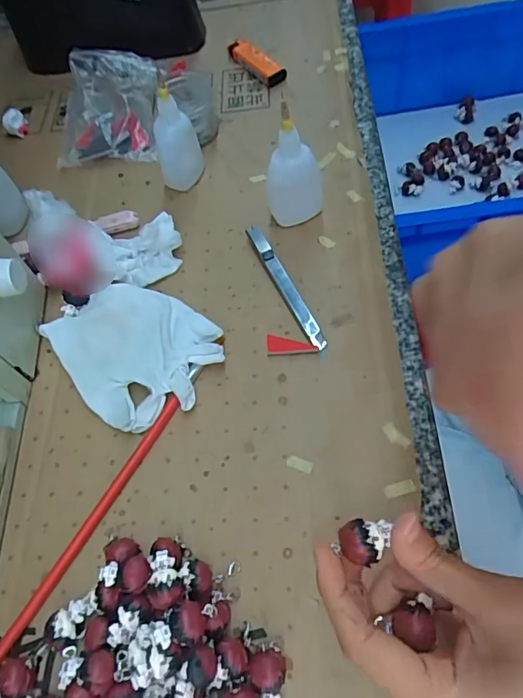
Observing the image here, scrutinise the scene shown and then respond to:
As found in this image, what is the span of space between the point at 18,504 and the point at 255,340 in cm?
20.1

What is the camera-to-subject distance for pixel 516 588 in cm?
20.1

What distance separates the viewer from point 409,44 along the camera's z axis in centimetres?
74.2

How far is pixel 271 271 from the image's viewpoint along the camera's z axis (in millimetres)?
394

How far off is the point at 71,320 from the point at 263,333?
15.5 cm

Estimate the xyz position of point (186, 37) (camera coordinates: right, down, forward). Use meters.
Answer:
(-0.095, -0.391, 0.626)

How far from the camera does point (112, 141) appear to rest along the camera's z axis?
49.6cm

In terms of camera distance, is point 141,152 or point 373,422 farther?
point 141,152

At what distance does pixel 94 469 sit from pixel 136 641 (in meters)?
0.115

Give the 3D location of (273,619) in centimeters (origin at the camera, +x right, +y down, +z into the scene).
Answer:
(0.7, 15.6, 28.0)

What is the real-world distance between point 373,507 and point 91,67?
1.709ft

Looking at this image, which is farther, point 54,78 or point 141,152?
point 54,78

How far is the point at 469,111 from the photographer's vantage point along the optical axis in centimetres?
82.1

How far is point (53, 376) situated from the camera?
380 mm

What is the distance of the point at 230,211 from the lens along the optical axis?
0.436m

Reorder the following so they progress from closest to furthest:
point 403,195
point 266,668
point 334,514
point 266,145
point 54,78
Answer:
point 266,668 → point 334,514 → point 266,145 → point 54,78 → point 403,195

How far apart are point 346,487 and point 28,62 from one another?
2.060ft

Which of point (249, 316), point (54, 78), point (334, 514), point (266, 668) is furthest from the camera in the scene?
point (54, 78)

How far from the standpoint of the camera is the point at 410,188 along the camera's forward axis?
2.461 feet

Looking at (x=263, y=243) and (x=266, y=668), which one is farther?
(x=263, y=243)

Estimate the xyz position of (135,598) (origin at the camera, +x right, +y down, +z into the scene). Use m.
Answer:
(-0.071, 0.141, 0.275)

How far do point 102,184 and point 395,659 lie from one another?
458 millimetres

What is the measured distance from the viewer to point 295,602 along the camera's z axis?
28.3cm
